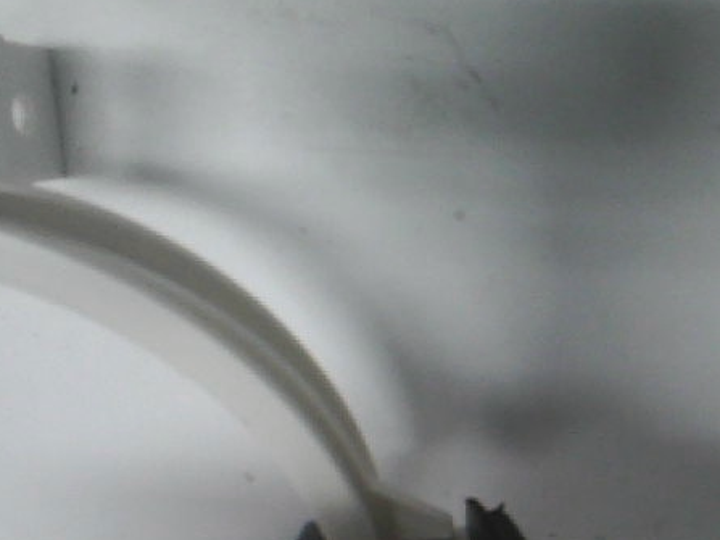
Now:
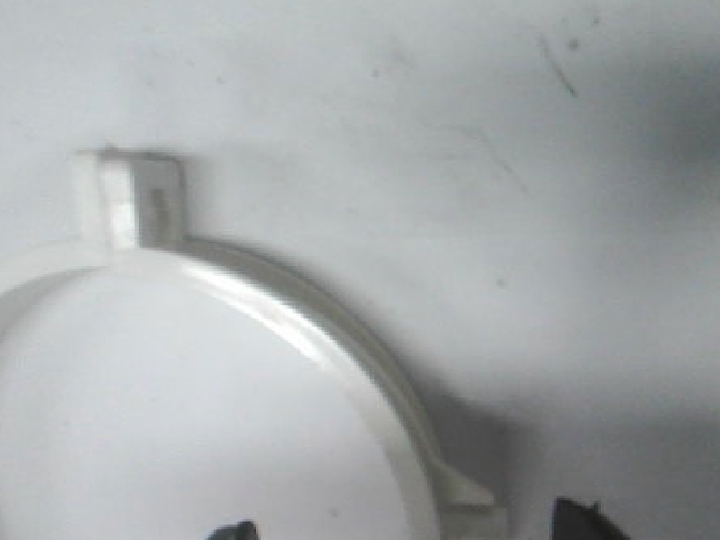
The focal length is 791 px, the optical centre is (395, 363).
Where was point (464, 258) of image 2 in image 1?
[418, 184]
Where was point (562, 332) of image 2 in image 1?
[527, 279]
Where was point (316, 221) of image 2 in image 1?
[242, 129]
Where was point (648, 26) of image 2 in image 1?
out of view
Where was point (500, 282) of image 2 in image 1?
[458, 216]
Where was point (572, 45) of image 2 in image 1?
out of view
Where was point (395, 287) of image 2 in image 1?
[334, 215]
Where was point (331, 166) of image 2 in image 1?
[262, 61]
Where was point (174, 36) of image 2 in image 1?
out of view
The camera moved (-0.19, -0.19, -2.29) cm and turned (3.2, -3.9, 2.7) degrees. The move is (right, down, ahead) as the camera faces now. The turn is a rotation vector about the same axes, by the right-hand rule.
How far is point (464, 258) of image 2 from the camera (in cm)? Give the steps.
In image 1: (418, 184)
Lens distortion: small
With the camera's turn undone = (418, 184) rotated by (-3.2, 3.9, -2.7) degrees = (464, 227)
Shift in y = 227 - 258 = -31 px
Pixels from centre = 227 - 363 = -136 px
Depth = (focal length * move down - pixels from centre * move ahead) / shift = (791 * (-0.19) - (-136) * (-2.29)) / (-31) = (-150.29 - 311.44) / (-31) = -461.73 / (-31) = 14.9 cm
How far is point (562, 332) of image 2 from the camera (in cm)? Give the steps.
In image 1: (527, 279)
Lens distortion: small
With the camera's turn undone = (527, 279) rotated by (-3.2, 3.9, -2.7) degrees = (579, 315)
Shift in x = 579 - 562 = 17 px
Pixels from centre = 579 - 395 = 184 px
Depth = (focal length * move right - pixels from centre * move ahead) / shift = (791 * (-0.19) - 184 * (-2.29)) / 17 = (-150.29 - (-421.36)) / 17 = 271.07 / 17 = 15.9 cm
